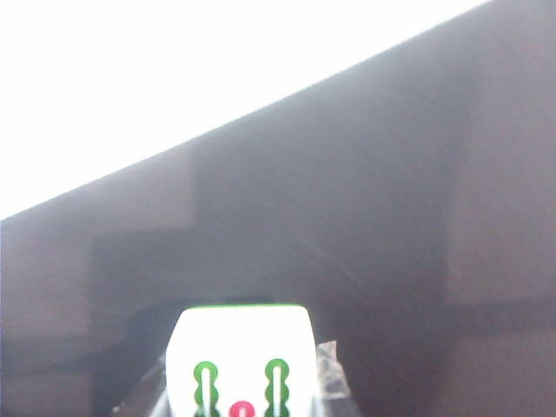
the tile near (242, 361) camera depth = 8.7 centimeters
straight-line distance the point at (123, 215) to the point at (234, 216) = 3.1 centimeters
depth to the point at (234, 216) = 11.6 centimeters
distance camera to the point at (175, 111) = 11.3 centimeters
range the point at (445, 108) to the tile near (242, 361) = 9.3 centimeters
